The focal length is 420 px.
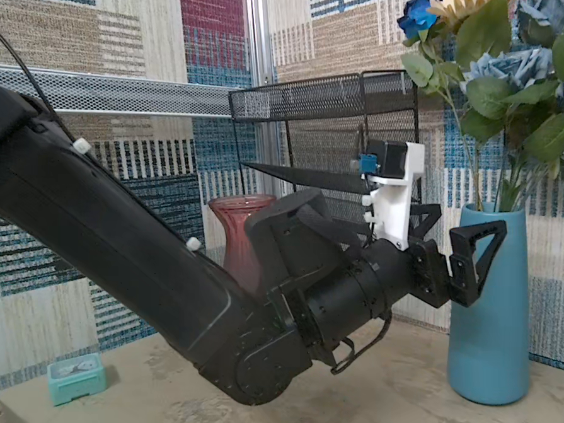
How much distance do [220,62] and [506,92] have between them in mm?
633

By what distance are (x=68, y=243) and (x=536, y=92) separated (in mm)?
401

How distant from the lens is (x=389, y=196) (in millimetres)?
379

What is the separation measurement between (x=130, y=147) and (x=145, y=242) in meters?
0.536

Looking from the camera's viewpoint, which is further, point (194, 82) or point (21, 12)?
point (194, 82)

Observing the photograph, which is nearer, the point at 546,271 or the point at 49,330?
the point at 546,271

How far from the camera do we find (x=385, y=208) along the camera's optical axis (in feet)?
1.255

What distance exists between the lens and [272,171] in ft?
2.667

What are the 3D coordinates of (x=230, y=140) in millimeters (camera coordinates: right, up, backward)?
(-93, 136, -934)

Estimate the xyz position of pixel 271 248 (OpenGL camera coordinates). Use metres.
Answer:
(-0.005, -0.028, -0.343)

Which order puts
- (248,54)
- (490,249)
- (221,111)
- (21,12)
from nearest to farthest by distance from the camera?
(490,249) → (21,12) → (221,111) → (248,54)

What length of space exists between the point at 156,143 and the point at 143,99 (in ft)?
0.280

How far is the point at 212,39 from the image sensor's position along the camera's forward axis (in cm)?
89.7

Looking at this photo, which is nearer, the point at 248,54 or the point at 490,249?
the point at 490,249

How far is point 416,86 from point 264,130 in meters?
0.406

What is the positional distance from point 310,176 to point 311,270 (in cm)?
41.1

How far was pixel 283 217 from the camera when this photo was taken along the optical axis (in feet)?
1.112

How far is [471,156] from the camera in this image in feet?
2.019

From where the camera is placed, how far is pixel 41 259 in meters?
0.750

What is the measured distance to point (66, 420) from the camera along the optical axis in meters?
0.565

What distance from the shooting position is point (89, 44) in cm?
77.0

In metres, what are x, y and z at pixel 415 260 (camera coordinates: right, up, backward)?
(0.123, -0.042, -0.372)

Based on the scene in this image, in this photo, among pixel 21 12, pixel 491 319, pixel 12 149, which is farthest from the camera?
pixel 21 12
